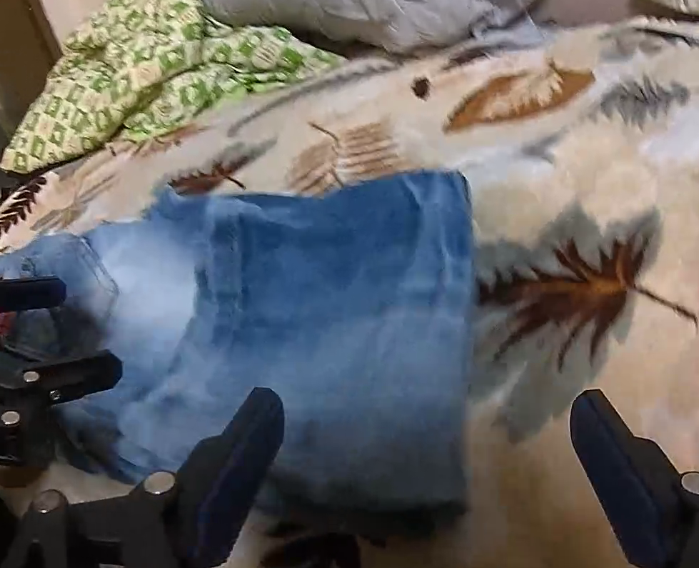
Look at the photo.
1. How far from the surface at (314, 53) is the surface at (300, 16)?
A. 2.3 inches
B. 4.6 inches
A
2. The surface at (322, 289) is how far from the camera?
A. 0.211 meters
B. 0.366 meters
A
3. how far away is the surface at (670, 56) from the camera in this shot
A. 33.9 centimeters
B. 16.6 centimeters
A
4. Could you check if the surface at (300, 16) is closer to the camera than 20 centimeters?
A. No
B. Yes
A
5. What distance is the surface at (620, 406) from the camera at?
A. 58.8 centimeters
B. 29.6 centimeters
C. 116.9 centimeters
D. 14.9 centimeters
D
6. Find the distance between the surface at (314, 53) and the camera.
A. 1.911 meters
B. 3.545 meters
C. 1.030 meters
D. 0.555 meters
D
